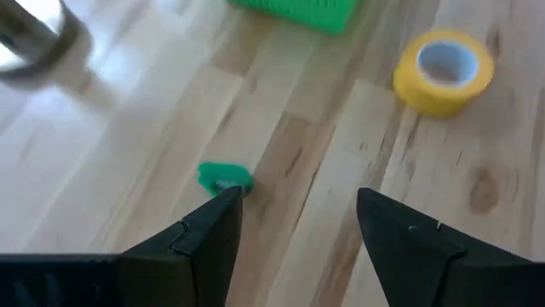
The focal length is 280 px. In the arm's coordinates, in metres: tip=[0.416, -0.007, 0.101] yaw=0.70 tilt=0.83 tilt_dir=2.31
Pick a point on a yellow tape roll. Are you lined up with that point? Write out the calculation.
Yellow tape roll: pixel (443, 60)
Spot straight below the gripper: (295, 244)
Offset right in the image ≈ 0.123 m
Offset up in the image ≈ 0.137 m
Image right, in the arm's axes = (cos(yaw), sin(yaw)) = (cos(0.70), sin(0.70)) = (0.765, 0.644)
Image up, in the arm's axes = (-sin(yaw), cos(yaw)) = (-0.644, 0.765)
Move = offset right * image right + offset up * image up = 0.123 * (0.765, 0.644) + 0.137 * (-0.644, 0.765) = (0.006, 0.184) m
Target = tip + move = (0.416, -0.007) + (0.006, 0.184) = (0.422, 0.177) m
Length of the move = sqrt(0.006^2 + 0.184^2) = 0.184 m
Lined up (within 0.02 m)? 0.184 >= 0.02, so no
